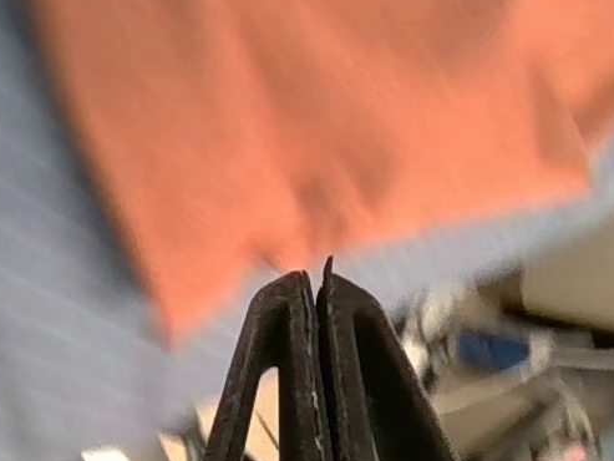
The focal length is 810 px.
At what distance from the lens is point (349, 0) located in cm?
20.6

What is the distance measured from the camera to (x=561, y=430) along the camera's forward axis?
1.836 feet

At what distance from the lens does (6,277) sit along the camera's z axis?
0.569ft

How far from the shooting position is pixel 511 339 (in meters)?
1.411

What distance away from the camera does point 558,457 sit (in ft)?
1.766
